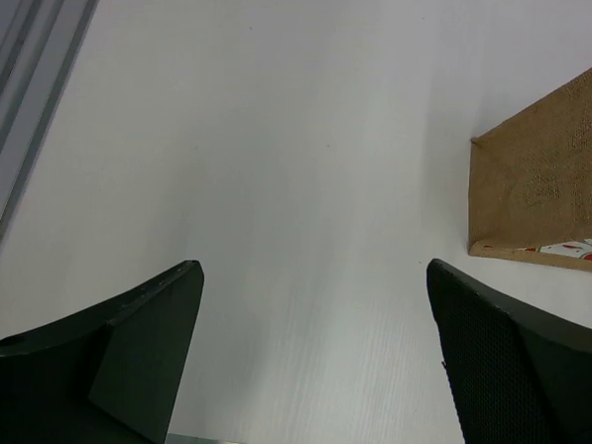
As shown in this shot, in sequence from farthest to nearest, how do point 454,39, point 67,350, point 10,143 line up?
point 454,39 > point 10,143 > point 67,350

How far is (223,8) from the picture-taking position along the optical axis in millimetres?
427

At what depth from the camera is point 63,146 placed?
1.222 ft

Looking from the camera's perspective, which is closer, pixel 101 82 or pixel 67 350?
pixel 67 350

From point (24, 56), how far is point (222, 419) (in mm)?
408

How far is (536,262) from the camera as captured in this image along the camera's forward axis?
42.5cm

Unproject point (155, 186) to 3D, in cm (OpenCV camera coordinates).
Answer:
(-13.6, -3.4, 37.8)

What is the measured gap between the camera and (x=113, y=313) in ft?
0.31

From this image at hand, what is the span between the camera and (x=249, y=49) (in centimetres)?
42.2

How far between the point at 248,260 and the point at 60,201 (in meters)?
0.18

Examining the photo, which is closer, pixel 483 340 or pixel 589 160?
pixel 483 340

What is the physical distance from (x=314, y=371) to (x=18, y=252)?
28.9cm

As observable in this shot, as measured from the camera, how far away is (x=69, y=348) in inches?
2.88

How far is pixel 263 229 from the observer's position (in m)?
0.39

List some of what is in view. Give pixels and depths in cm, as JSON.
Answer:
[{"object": "bag", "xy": [536, 185], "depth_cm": 34.5}]

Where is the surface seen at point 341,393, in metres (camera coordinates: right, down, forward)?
(0.044, 0.165, 0.369)

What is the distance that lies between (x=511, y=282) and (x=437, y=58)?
0.907 feet

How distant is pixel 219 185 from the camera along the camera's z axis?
0.39 metres
